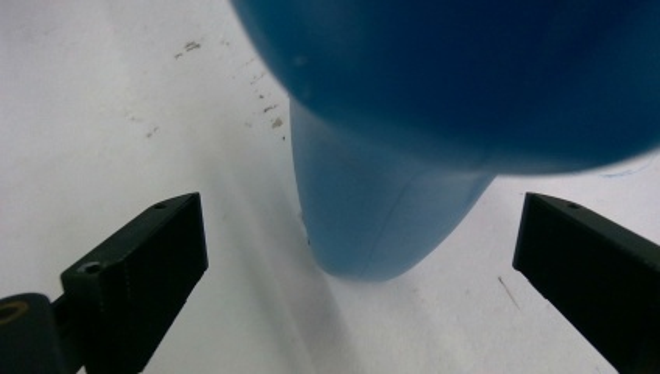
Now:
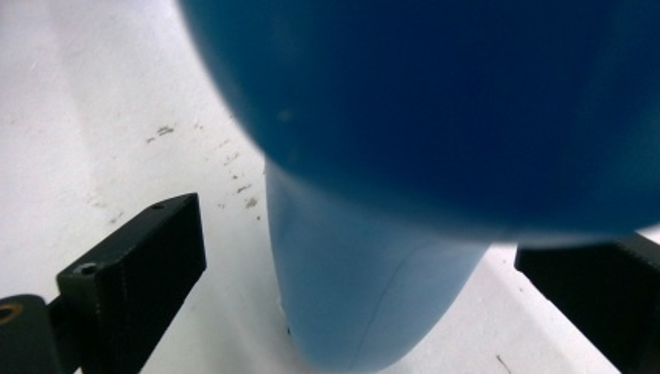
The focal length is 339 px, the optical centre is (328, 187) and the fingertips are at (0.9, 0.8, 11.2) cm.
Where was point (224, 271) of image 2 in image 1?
[251, 186]
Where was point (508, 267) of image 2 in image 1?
[520, 198]
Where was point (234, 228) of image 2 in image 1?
[260, 146]
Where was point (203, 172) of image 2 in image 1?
[230, 90]
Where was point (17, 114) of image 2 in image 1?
[51, 24]
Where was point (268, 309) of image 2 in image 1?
[291, 221]
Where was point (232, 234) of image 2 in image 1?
[259, 152]
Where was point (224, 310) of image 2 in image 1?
[251, 221]
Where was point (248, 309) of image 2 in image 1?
[272, 221]
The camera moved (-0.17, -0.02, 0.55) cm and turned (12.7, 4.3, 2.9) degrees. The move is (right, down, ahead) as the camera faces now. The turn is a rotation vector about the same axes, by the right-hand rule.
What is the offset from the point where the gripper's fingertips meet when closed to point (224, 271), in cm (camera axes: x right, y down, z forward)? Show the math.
In image 1: (251, 186)
Lens distortion: small
With the camera's turn undone = (251, 186) rotated by (-12.7, -4.3, -2.9) degrees = (223, 268)
Disparity in y = 268 - 271 = -3 px, too small to triangulate
Estimated depth: about 15.9 cm
Right of the camera = (x - centre x) * depth / focal length = (224 - 328) * 15.9 / 339 = -4.9 cm
Down from the camera = (y - centre y) * depth / focal length = (271 - 187) * 15.9 / 339 = 3.9 cm
Offset = (right, down, depth) - fingertips = (-4.9, 3.9, 15.9) - (0.9, 0.8, 11.2) = (-5.8, 3.1, 4.7) cm
Between the fingers? no
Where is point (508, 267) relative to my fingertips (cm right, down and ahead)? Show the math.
In image 1: (520, 198)
Lens distortion: small, but the point shifts too little to triangulate reliably
Estimated depth: about 16.4 cm
Right of the camera = (x - centre x) * depth / focal length = (508 - 328) * 16.4 / 339 = 8.7 cm
Down from the camera = (y - centre y) * depth / focal length = (267 - 187) * 16.4 / 339 = 3.9 cm
Offset = (right, down, depth) - fingertips = (8.7, 3.9, 16.4) - (0.9, 0.8, 11.2) = (7.8, 3.1, 5.2) cm
Between the fingers? no
